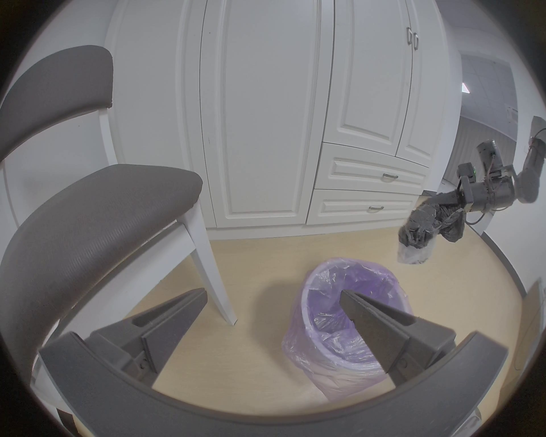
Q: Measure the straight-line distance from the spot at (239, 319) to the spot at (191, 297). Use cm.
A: 42.1
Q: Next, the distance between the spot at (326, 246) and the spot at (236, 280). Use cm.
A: 43.9
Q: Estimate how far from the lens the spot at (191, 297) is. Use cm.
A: 7.6
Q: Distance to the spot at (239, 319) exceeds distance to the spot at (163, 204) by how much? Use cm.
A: 29.3
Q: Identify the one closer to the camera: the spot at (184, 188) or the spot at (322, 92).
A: spot at (184, 188)
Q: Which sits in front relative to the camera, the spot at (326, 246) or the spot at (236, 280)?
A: spot at (236, 280)
